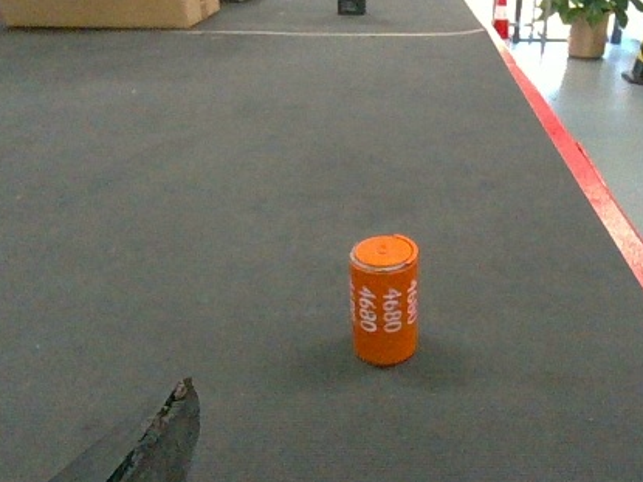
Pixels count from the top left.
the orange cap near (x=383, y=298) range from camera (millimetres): 393
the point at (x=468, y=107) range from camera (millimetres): 922
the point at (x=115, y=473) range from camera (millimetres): 81
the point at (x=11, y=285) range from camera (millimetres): 543
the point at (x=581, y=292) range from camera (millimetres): 483
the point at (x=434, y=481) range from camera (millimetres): 337
